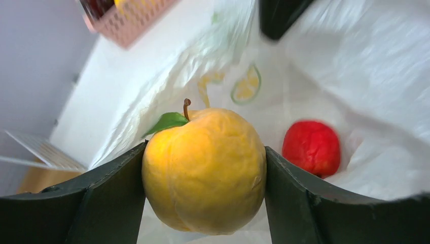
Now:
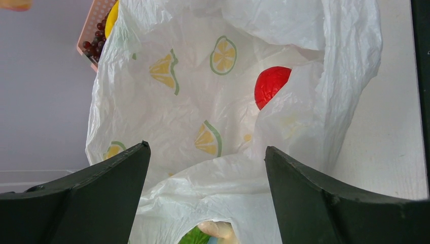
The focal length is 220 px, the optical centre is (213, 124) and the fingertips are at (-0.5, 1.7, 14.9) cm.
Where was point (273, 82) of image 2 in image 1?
[320, 143]
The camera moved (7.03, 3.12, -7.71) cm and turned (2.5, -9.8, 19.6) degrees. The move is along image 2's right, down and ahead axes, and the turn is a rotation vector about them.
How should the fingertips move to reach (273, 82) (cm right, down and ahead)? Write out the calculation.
Same point in image 1: (320, 143)
Lens distortion: small
Corrected for the turn = (320, 143) rotated by (-2.5, 9.8, -19.6) degrees = (373, 107)
Parallax in x = 373 − 273 = 100 px
Pixels from centre = 373 − 213 = 160 px
Depth = (focal length × move right − pixels from centre × move ahead) / parallax = (220 × 7.03 − 160 × (-7.71)) / 100 = (1546.6 − (-1233.6)) / 100 = 2780.2 / 100 = 27.8 cm
Right of the camera = (x − centre x) × depth / focal length = (273 − 213) × 27.8 / 220 = 7.6 cm
Down from the camera = (y − centre y) × depth / focal length = (82 − 124) × 27.8 / 220 = -5.3 cm
From the fingertips = (right, down, depth) − fingertips = (7.6, -5.3, 27.8) − (-0.5, 1.7, 14.9) = (8.1, -7.0, 12.9) cm
Between the fingers? no
